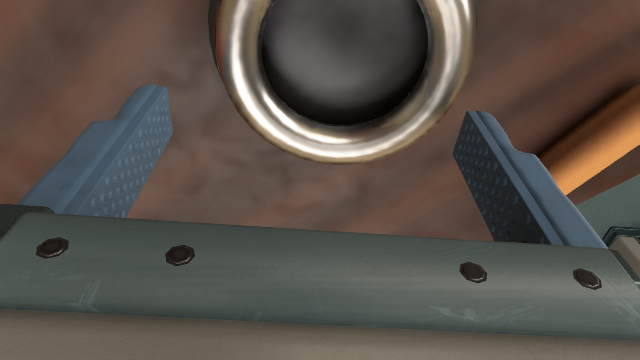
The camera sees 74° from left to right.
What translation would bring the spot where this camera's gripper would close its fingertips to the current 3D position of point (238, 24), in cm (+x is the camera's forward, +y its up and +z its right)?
(-1.2, 3.3, -2.8)

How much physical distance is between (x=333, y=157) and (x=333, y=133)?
10 millimetres

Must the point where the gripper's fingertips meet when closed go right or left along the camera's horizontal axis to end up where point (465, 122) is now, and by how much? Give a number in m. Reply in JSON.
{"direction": "right", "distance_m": 0.056}

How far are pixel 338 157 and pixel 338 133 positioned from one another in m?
0.01

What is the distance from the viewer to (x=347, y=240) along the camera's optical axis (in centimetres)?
7.7

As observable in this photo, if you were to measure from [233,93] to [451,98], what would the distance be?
8.7 centimetres

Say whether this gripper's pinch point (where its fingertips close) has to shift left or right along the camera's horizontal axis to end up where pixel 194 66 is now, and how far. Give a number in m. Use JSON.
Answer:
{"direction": "left", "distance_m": 0.058}

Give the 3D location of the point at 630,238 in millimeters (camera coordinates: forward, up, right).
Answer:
(902, -125, 663)

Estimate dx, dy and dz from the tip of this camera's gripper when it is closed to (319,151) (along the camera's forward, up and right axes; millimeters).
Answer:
(19, -10, 1)

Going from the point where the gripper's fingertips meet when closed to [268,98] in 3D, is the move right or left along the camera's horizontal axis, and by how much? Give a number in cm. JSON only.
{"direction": "left", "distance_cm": 2.0}

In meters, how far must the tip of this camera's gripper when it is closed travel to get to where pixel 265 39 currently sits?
0.04

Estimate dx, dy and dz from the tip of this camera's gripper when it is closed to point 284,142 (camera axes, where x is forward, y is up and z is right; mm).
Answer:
(16, -7, -14)

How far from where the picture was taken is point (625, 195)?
33.98 inches

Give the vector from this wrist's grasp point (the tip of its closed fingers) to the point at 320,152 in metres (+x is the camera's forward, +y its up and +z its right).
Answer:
(0.020, -0.011, 0.001)

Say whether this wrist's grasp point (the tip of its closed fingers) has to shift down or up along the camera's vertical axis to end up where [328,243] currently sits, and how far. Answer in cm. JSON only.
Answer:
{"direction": "down", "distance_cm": 3.4}

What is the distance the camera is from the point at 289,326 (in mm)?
62

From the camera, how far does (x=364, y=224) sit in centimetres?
25.9

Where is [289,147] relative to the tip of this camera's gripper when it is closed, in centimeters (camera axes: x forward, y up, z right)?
(1.8, -0.9, -1.2)

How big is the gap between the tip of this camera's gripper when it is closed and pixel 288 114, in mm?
20

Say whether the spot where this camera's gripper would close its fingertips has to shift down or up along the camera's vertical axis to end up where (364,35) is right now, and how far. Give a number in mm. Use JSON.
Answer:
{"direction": "up", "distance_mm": 37}
